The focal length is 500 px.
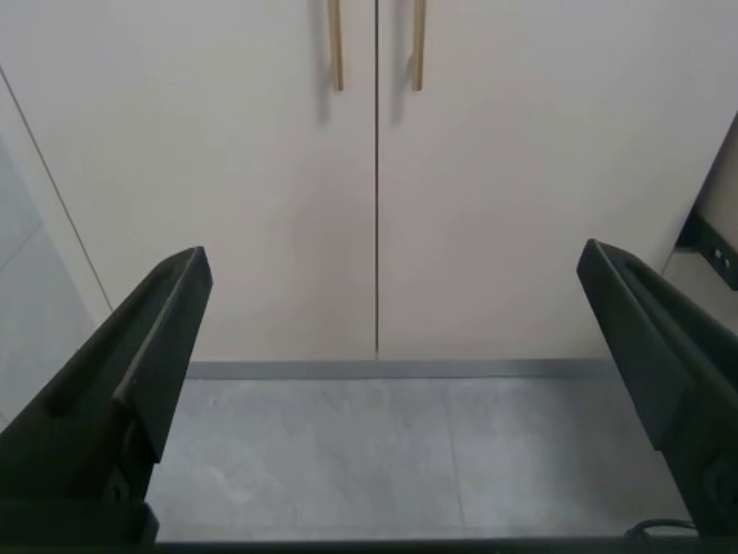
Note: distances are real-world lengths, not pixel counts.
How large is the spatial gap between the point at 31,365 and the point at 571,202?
28.80 inches

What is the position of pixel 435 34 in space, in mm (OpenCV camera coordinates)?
(70, -253, 524)

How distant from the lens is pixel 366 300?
765mm

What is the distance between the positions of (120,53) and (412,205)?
37.8cm

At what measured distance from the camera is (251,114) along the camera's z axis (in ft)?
1.887

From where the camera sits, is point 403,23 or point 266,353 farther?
point 266,353

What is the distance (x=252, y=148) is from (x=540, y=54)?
34.1 centimetres

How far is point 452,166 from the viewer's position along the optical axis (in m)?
0.622

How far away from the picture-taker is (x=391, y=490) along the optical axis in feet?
2.562

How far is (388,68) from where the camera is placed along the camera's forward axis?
546 mm

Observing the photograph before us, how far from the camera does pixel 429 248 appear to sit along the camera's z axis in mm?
702

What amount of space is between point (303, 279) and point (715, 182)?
21.92 inches

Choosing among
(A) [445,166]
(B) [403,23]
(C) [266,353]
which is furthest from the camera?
(C) [266,353]

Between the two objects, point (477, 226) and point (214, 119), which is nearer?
point (214, 119)

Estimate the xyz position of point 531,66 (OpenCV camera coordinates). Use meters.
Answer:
(0.176, -0.228, 0.546)

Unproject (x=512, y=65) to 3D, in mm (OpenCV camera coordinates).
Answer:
(156, -229, 545)

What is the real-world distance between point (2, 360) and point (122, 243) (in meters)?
0.203

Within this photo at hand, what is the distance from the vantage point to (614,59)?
0.540 meters

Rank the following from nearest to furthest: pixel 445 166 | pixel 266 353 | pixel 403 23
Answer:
pixel 403 23 < pixel 445 166 < pixel 266 353

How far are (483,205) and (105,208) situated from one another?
49.6 cm

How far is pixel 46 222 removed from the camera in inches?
25.77

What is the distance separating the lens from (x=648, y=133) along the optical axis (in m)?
0.593
